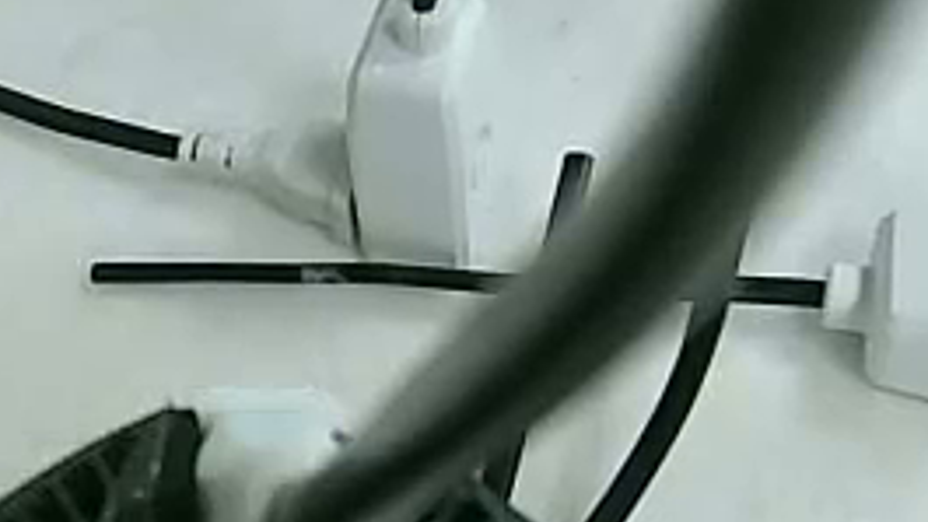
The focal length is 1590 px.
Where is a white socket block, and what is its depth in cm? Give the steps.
Pixel: (414, 113)
Endpoints: (347, 126), (480, 129)
Size in pixels = √((480 − 347)² + (129 − 126)²) = 133 px
Physical size ≈ 2.2 cm
Depth = focal length × physical size ÷ size in pixels = 1590 × 2.2 ÷ 133 = 26.3 cm
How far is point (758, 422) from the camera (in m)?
0.266
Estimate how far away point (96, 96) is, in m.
0.336
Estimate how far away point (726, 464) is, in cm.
26.1
